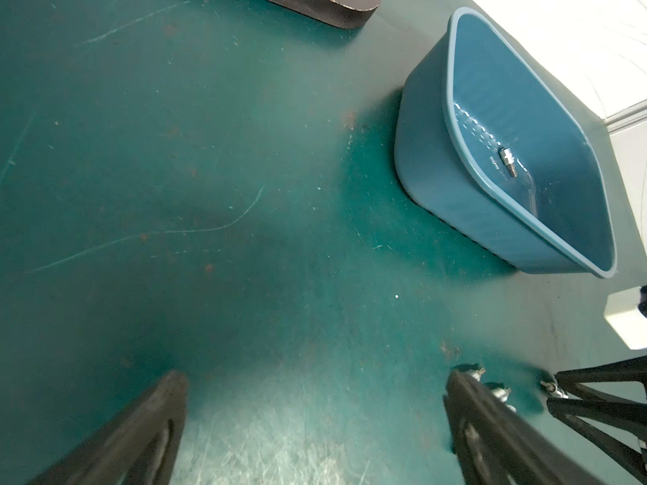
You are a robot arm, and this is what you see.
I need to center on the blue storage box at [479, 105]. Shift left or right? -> right
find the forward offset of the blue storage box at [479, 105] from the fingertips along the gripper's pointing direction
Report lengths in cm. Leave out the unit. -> 24.7
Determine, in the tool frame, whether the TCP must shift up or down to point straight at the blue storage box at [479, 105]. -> up
